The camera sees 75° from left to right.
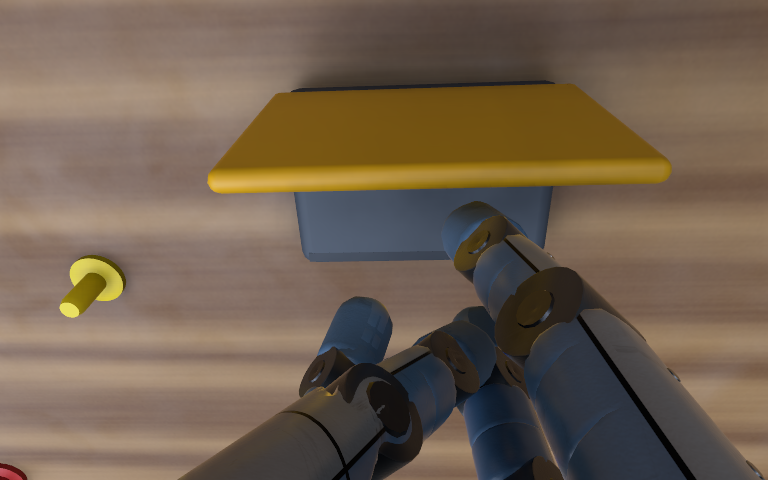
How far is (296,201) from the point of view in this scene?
0.194 metres

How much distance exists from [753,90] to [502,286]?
0.517 feet

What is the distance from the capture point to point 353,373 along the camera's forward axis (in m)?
0.082

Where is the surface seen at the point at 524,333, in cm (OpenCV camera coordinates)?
(2.2, 1.5, 7.9)

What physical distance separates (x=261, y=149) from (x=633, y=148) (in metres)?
0.084

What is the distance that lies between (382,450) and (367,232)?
127 mm

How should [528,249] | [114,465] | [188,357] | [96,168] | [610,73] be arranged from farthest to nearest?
[114,465], [188,357], [96,168], [610,73], [528,249]

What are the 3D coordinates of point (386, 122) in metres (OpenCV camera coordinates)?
(0.001, -0.031, 0.132)

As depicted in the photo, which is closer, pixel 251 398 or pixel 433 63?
pixel 433 63

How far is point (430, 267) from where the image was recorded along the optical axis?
0.226 meters

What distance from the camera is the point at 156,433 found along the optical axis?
29.0 cm

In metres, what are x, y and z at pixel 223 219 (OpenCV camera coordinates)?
(-0.070, -0.009, 0.216)

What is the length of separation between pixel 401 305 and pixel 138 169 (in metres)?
0.129

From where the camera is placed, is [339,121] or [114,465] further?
[114,465]

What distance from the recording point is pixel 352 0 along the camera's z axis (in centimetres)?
17.1

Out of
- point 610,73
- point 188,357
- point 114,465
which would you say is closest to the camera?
point 610,73

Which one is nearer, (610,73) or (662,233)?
(610,73)

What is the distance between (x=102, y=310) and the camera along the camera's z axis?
244 mm

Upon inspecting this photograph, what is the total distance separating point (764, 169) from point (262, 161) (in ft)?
0.650

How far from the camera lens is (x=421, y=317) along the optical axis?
24.1 cm

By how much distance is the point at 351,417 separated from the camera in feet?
0.242

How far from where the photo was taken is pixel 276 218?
215mm

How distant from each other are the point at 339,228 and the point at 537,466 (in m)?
0.116
